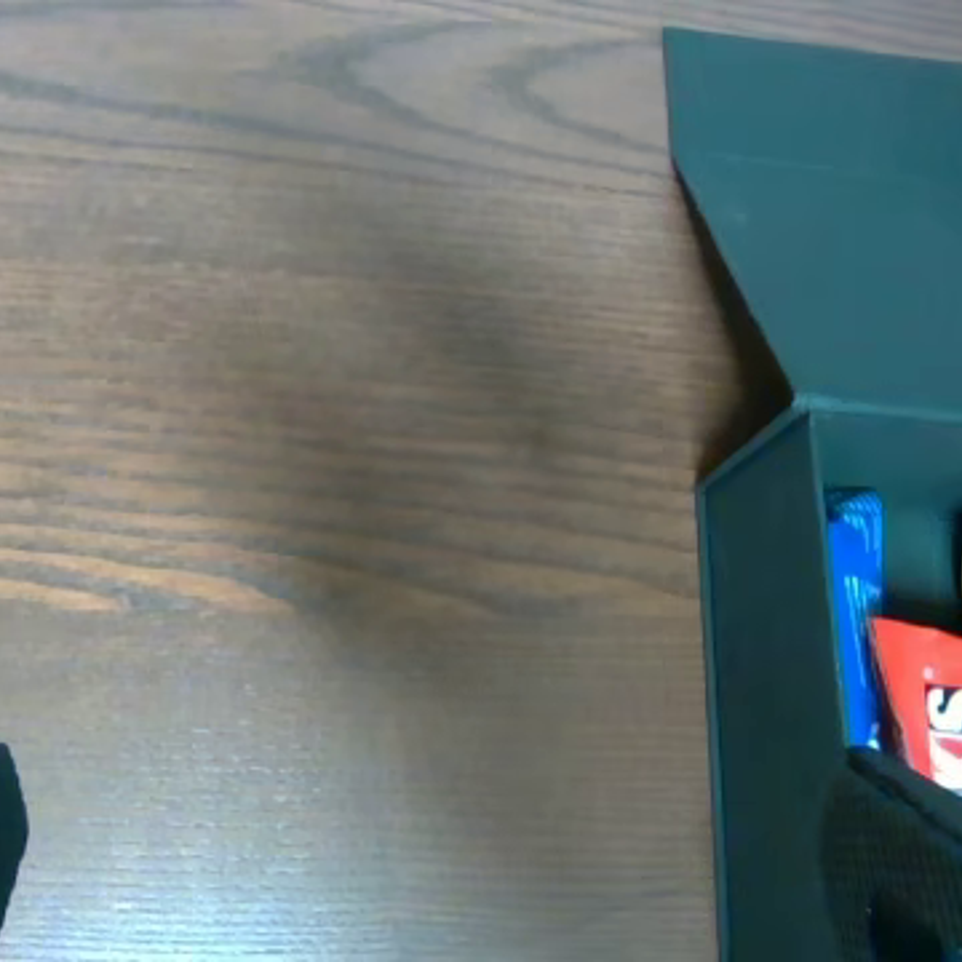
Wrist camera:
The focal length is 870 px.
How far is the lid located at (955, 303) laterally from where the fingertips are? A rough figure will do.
right: 8 inches

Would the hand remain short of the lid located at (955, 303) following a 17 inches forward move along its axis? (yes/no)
no

